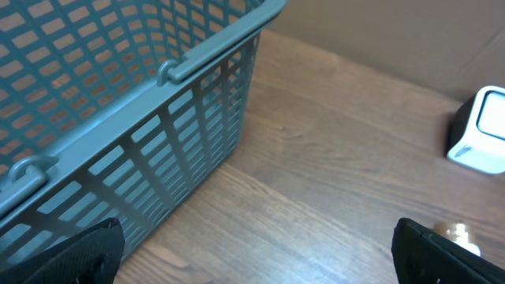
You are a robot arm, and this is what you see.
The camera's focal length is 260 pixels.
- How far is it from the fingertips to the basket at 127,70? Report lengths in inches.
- 17.5 in.
